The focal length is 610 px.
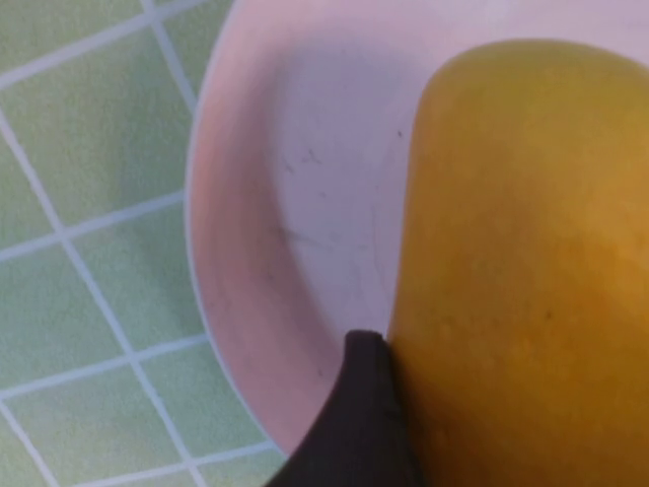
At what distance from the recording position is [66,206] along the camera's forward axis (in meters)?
0.157

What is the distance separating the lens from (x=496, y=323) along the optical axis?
9.3 centimetres

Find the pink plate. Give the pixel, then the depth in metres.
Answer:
(293, 203), 0.147 metres

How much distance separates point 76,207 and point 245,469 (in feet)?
0.294

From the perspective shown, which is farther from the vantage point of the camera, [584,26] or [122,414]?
[122,414]

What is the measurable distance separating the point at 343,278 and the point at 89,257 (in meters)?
0.067

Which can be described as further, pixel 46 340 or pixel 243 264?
pixel 46 340

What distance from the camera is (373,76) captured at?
0.438 ft

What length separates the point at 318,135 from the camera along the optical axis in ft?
0.455

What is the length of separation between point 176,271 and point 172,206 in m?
0.018

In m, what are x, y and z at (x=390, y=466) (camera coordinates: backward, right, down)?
(-0.069, 0.008, 0.024)

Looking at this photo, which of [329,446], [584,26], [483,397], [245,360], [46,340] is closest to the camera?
[329,446]

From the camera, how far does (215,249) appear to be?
0.446 feet

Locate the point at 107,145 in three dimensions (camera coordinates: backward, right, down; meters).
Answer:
(-0.149, -0.051, -0.026)

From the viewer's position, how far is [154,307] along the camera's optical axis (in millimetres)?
165

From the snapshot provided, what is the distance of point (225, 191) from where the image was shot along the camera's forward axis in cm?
13.4

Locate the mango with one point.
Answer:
(526, 255)

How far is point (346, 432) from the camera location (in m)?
0.077
